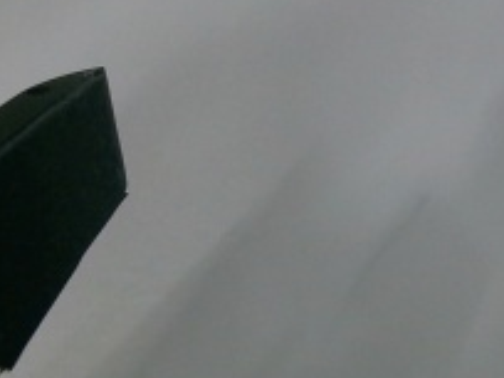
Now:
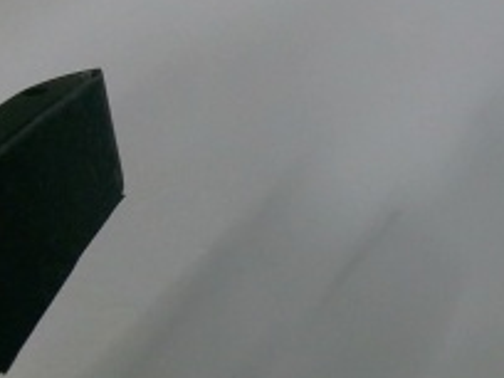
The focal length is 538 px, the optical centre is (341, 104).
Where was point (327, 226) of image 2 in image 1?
[337, 218]
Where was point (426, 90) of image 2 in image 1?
[439, 78]
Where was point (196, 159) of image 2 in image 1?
[206, 152]
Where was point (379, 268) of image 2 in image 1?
[390, 261]
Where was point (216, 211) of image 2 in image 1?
[225, 204]
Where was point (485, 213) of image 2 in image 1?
[501, 205]
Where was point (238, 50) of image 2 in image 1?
[248, 41]
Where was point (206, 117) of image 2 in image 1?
[216, 109]
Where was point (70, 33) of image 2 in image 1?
[83, 28]
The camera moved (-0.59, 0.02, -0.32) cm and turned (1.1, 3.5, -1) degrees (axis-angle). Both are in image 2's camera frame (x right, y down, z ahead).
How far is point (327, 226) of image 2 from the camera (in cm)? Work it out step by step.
Same point in image 1: (337, 218)
Lens distortion: small
Without the rotation = (337, 218) rotated by (-1.1, -3.5, 1) degrees = (302, 229)
Disparity in x = 302 − 327 = -25 px
Pixels from centre = 302 − 341 = -39 px
Depth = (focal length × move right − pixels from centre × move ahead) ÷ disparity = (538 × (-0.59) − (-39) × (-0.32)) ÷ (-25) = (-317.42 − 12.48) ÷ (-25) = -329.9 ÷ (-25) = 13.2 cm
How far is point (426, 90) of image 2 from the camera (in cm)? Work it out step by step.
Same point in image 1: (439, 78)
Lens distortion: small
Without the rotation = (439, 78) rotated by (-1.1, -3.5, 1) degrees = (406, 90)
Disparity in x = 406 − 426 = -20 px
Pixels from centre = 406 − 341 = 65 px
Depth = (focal length × move right − pixels from centre × move ahead) ÷ disparity = (538 × (-0.59) − 65 × (-0.32)) ÷ (-20) = (-317.42 − (-20.8)) ÷ (-20) = -296.62 ÷ (-20) = 14.8 cm
